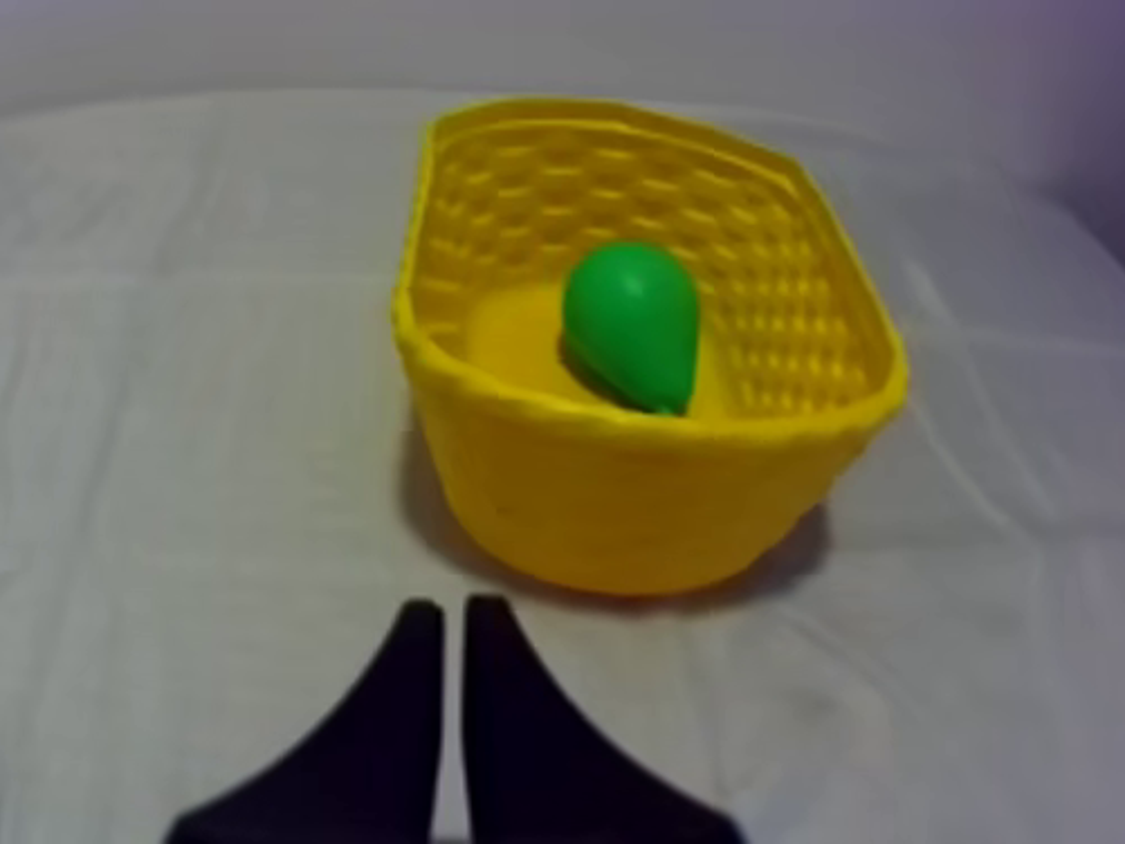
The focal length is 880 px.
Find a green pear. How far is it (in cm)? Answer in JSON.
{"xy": [632, 297], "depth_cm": 38.0}
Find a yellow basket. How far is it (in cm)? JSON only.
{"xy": [627, 501], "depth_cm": 27.6}
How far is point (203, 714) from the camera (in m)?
0.267
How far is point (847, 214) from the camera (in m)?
0.583
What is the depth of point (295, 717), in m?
0.273
